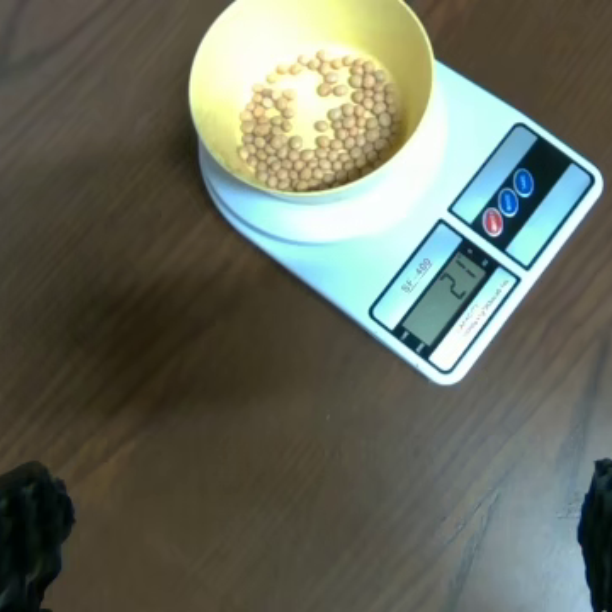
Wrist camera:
Query: From where the fingers are now, what move reaches the yellow scoop at (266,31)? Give all three directions. Report lengths in cm. Reply in plain English.
Result: 3.3 centimetres left, 7.5 centimetres up and 25.7 centimetres forward to get there.
Query: Looking down the gripper's axis, how far ahead of the tips is the white scale at (429,271) (cm)? Reply in plain English.
Result: 20.9 centimetres or so.
Query: Where is the white scale at (429,271) left-right relative to the gripper fingers, and how far (cm)? Reply in plain English.
Result: It comes to 5.5 centimetres right.
